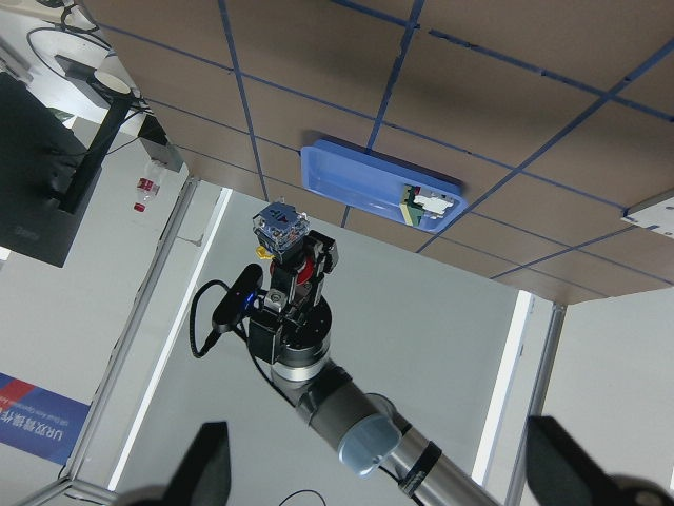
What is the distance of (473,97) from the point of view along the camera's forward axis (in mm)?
644

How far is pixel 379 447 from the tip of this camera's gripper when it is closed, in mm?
463

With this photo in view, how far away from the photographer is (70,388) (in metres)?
2.42

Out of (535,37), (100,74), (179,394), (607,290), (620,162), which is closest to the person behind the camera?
(535,37)

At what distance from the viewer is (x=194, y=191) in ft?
4.78

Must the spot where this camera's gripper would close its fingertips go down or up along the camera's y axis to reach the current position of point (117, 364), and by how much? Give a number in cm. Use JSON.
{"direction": "down", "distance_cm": 24.8}

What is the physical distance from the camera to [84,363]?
244.6cm

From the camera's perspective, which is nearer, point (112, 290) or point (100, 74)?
point (100, 74)

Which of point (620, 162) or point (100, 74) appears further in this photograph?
point (100, 74)

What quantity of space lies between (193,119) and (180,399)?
174.9cm

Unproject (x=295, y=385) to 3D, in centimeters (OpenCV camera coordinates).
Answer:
(-5.4, 16.3, 60.4)

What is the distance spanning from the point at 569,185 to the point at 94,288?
2388 millimetres

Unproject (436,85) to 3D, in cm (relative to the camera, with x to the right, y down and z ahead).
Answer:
(12.8, -22.0, 64.6)

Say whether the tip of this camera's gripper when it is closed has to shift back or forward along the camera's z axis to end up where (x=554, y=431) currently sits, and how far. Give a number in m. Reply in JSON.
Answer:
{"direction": "back", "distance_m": 0.028}

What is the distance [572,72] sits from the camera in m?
0.54

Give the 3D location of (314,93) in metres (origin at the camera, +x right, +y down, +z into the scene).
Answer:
(-0.039, -0.250, 0.767)

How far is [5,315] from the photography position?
2464mm

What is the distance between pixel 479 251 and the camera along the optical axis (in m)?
1.26

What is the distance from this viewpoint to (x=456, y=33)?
0.54 metres

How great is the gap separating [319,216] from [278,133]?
0.51 metres

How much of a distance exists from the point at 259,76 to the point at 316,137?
0.602 ft

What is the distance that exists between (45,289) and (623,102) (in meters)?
2.69

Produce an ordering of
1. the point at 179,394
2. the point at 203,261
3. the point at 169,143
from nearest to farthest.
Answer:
the point at 169,143 → the point at 179,394 → the point at 203,261

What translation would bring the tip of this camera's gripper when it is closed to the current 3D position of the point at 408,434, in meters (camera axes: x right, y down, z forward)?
(0.082, 0.190, 0.507)

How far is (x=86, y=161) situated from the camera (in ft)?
3.84

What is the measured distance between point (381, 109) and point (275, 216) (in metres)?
0.39

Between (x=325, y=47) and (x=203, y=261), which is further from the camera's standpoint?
(x=203, y=261)
